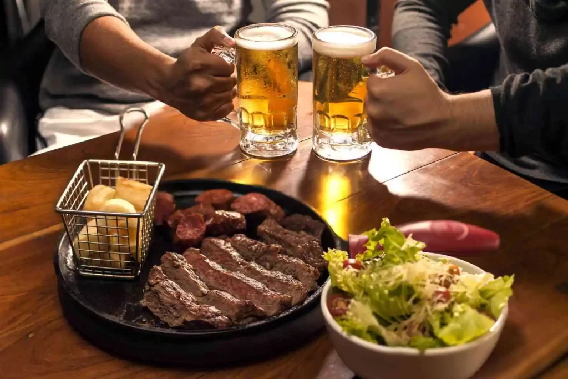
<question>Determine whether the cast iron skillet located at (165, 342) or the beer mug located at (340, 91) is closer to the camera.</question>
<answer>It's the cast iron skillet.</answer>
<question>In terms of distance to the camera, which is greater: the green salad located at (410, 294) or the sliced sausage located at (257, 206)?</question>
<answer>The sliced sausage, it's more distant.</answer>
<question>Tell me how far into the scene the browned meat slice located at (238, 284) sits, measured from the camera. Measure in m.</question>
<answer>Roughly 0.907 metres.</answer>
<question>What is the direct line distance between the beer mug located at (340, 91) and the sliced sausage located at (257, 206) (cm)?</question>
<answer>~18.7 centimetres</answer>
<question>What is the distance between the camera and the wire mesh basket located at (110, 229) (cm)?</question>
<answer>It's roughly 93.8 centimetres from the lens.</answer>
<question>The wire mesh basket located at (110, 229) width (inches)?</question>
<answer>4.0 inches wide.</answer>
